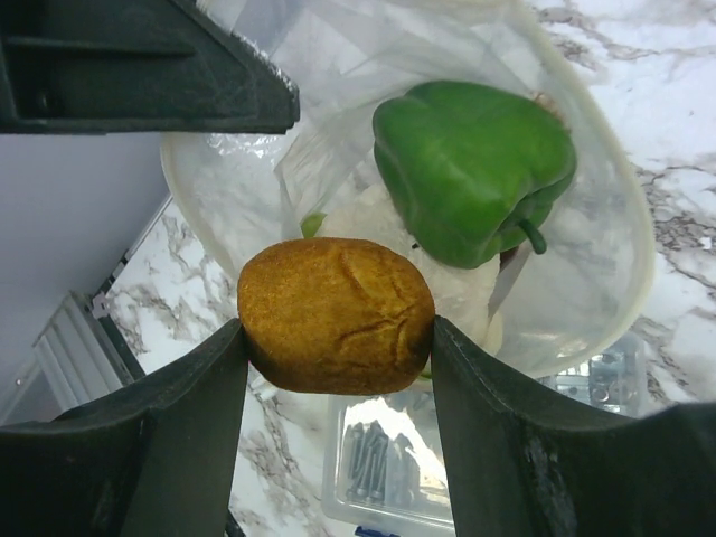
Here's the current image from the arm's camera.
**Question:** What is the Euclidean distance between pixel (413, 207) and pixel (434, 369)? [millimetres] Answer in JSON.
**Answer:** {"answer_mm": 81}

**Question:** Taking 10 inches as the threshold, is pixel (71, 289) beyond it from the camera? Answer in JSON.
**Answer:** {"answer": true}

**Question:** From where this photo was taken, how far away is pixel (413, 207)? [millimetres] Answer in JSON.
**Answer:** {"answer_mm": 196}

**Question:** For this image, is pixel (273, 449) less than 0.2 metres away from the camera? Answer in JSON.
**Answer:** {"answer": false}

